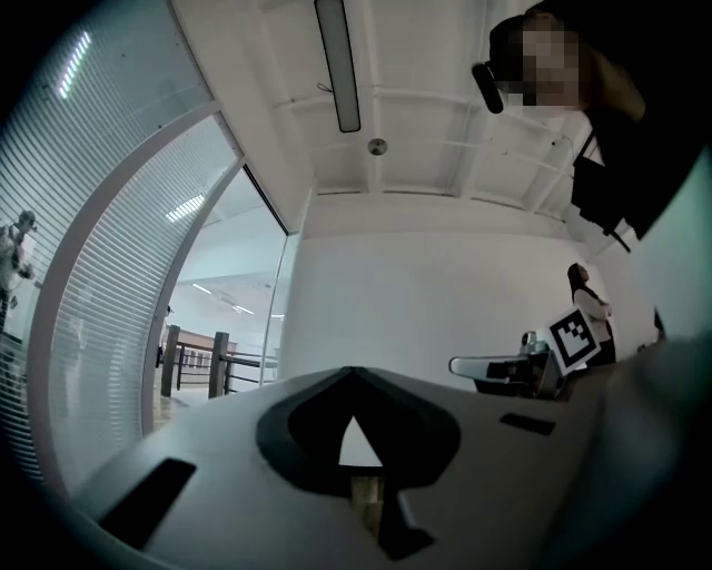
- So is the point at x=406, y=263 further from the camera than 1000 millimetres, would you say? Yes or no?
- Yes
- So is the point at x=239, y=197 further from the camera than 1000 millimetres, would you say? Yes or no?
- Yes
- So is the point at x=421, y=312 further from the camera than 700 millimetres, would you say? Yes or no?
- Yes
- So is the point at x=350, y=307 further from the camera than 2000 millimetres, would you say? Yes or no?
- No
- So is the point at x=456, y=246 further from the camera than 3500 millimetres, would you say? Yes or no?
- No
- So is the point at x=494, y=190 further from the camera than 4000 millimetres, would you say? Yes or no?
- No
